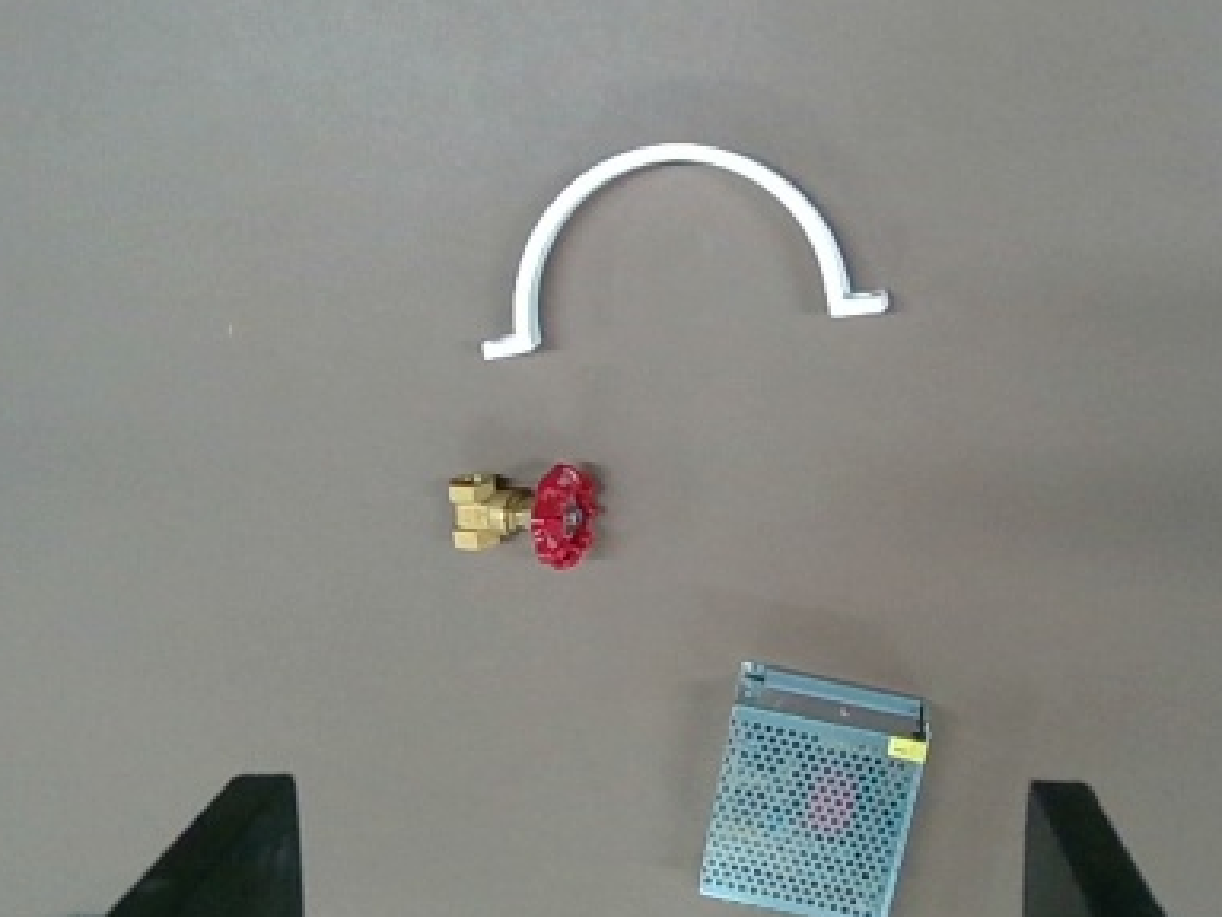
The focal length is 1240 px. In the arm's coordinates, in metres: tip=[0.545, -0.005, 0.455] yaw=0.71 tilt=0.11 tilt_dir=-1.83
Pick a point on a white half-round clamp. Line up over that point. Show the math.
White half-round clamp: pixel (844, 304)
Going straight down, the gripper lands at: (800, 370)
Error right in the image ~ 0.023 m
Error up in the image ~ 0.036 m
Image right, in the arm's axes = (cos(yaw), sin(yaw)) = (cos(0.71), sin(0.71)) = (0.758, 0.652)
Image up, in the arm's axes = (-sin(yaw), cos(yaw)) = (-0.652, 0.758)
Move = error right * image right + error up * image up = 0.023 * (0.758, 0.652) + 0.036 * (-0.652, 0.758) = (-0.006, 0.042) m
New position = tip + move = (0.545, -0.005) + (-0.006, 0.042) = (0.539, 0.037) m
Distance to move = sqrt((-0.006)**2 + 0.042**2) = 0.042 m
Lined up before the move (within 0.02 m)? 0.042 >= 0.02, so no
